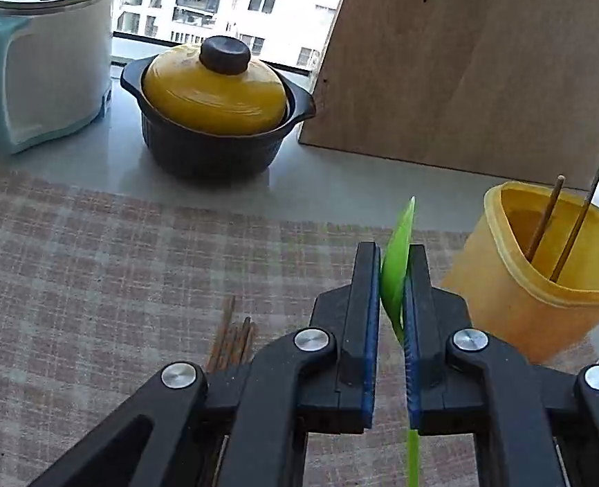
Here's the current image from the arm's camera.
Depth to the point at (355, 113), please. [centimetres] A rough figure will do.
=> ~48 centimetres
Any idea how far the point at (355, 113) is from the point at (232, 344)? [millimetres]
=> ~307 millimetres
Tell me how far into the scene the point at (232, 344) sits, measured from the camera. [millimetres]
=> ~311 millimetres
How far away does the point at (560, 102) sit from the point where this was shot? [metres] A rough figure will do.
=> ~0.50 metres
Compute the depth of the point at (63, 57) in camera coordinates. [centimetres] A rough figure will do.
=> ~32 centimetres
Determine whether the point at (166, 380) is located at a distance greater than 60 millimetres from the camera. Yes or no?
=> Yes
